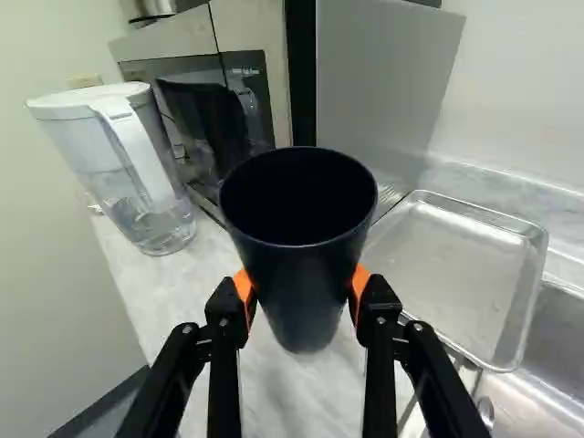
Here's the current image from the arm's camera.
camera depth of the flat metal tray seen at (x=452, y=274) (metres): 0.31
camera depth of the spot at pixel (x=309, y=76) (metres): 0.15
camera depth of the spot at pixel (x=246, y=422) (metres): 0.21
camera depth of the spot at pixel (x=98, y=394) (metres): 0.88
